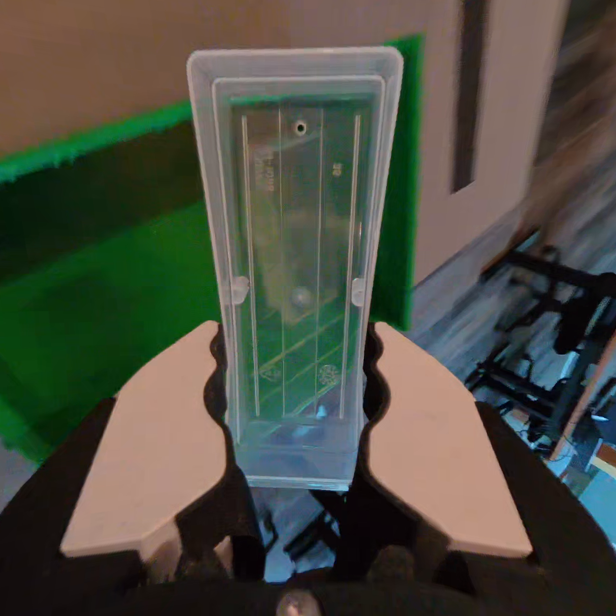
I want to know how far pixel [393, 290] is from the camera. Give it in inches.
13.0 inches
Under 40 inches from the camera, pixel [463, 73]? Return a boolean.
true
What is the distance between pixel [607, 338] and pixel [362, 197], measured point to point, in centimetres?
229.9 centimetres
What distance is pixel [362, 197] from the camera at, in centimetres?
12.6 centimetres
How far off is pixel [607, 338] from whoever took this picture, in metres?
1.904 metres
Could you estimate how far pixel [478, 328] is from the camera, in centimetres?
265.7 centimetres
